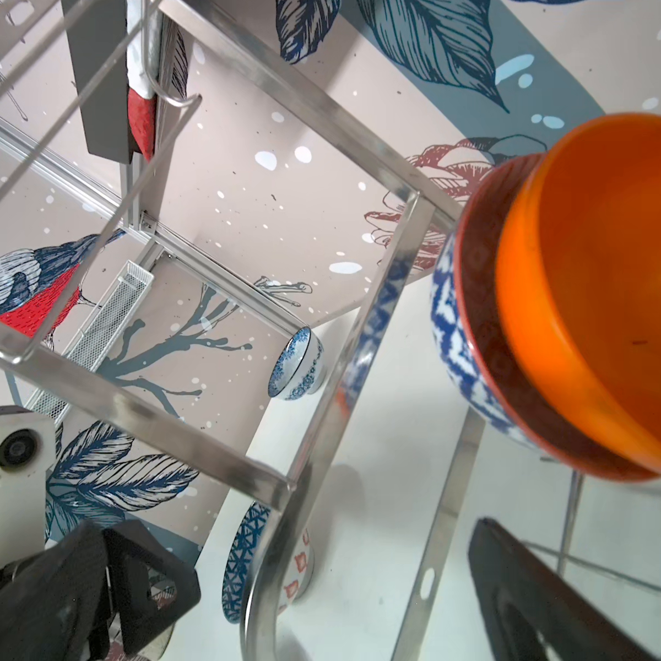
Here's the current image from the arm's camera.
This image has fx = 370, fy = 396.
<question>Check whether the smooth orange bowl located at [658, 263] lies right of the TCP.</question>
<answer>Yes.</answer>
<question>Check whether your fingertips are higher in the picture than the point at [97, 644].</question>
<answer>Yes.</answer>
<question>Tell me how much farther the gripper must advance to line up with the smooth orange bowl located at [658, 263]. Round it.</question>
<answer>Approximately 7 cm.</answer>
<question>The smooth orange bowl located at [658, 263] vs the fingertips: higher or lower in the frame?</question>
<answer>Higher.</answer>
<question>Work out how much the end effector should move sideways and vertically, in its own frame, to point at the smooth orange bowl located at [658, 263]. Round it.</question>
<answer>14 cm right, 4 cm up.</answer>
